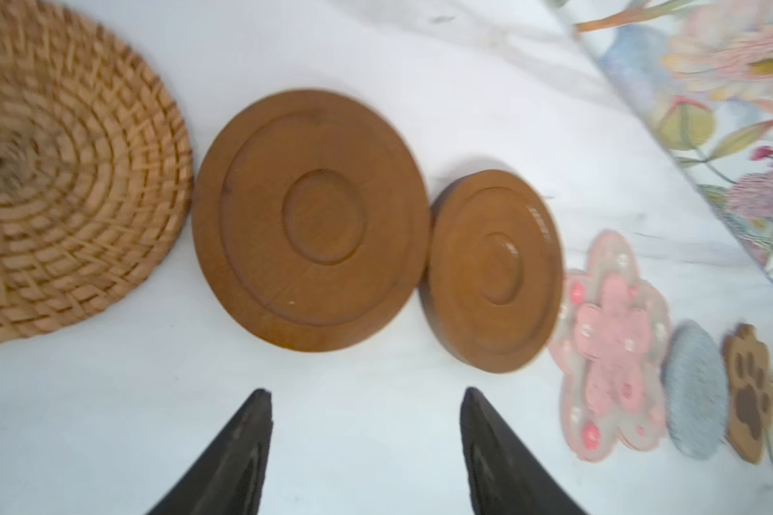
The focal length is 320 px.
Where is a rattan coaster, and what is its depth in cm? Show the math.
Pixel: (53, 159)
Opposite edges: (51, 2), (51, 330)
Span in pixels = 330 − 2 = 328 px
Physical span ≈ 10.5 cm
Depth = focal length × physical span ÷ span in pixels = 320 × 10.5 ÷ 328 = 10.2 cm
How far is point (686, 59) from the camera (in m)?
0.282
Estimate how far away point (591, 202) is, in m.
0.250
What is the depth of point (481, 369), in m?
0.177
